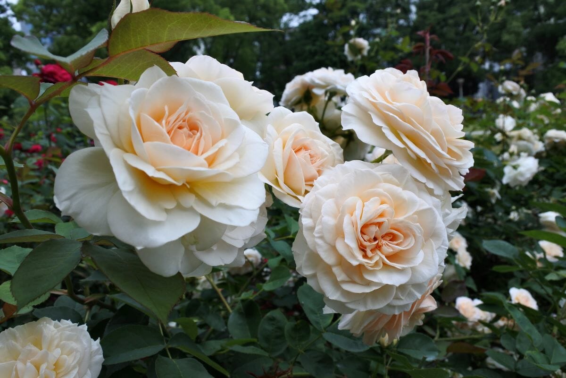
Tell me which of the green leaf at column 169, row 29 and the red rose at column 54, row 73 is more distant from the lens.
That's the red rose.

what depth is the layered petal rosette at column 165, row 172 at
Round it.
The depth is 0.23 m.

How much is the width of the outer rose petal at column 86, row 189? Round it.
That'd be about 0.04 m.

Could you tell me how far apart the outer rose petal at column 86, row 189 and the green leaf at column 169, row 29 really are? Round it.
Straight line: 0.08 m.

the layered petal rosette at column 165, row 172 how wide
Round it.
I'd estimate 0.10 m.

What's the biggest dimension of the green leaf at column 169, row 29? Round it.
0.07 m or so.

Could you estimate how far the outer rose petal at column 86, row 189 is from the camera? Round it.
Its depth is about 0.23 m.

